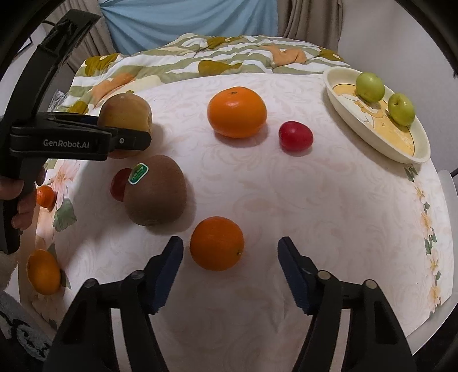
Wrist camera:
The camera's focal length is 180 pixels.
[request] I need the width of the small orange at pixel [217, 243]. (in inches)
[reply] 1.3
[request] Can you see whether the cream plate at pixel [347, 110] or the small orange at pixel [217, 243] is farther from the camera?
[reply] cream plate
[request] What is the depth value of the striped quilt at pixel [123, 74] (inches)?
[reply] 22.1
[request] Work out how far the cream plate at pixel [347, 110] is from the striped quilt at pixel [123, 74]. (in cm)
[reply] 89.1
